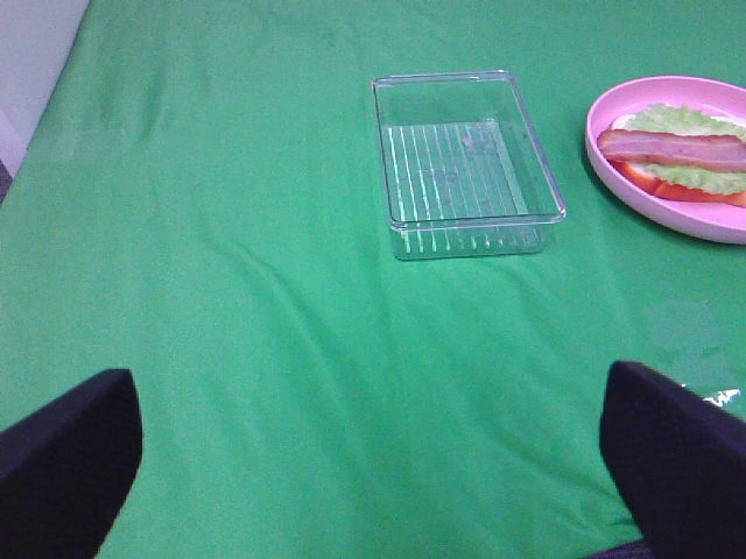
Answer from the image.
Q: I need to center on the round pink plate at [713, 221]. Shift left or right?
A: right
Q: What is the depth gap between the gripper fingertips and the round pink plate, along the approach direction only? Give it in centimeters. No need to be exact.
A: 32
